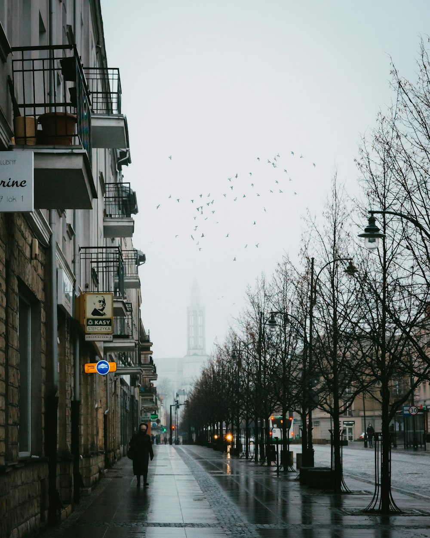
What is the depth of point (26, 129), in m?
9.703
